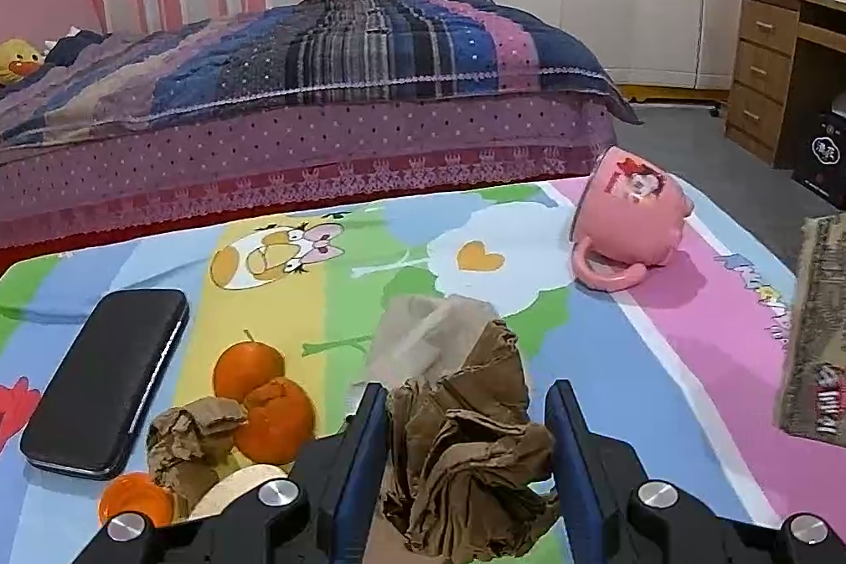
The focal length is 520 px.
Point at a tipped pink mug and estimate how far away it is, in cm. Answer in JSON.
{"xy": [630, 224], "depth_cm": 33.4}
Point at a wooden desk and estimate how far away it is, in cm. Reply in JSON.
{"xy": [793, 64], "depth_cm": 157.1}
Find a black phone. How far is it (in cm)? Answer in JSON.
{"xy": [110, 379], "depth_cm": 25.6}
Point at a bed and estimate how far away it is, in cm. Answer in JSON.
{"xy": [265, 115], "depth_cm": 97.1}
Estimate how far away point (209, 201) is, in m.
1.04
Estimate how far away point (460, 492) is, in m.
0.10
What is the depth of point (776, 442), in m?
0.23
